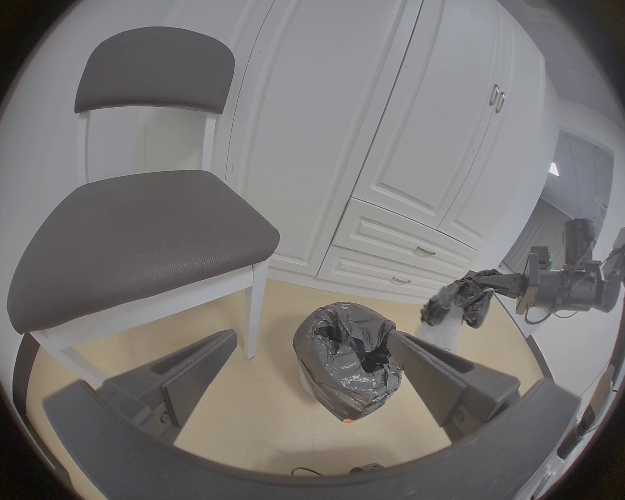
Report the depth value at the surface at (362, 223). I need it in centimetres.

56.1 centimetres.

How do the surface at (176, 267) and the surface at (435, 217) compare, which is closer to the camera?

The surface at (176, 267).

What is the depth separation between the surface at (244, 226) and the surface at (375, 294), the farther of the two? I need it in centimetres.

58.4 centimetres.

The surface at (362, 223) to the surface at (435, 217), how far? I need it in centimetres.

30.3 centimetres.

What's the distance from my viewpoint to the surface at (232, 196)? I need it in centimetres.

28.2 centimetres.

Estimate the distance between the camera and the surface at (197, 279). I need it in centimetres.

14.6 centimetres.

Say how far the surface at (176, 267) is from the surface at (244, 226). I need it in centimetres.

10.5 centimetres.

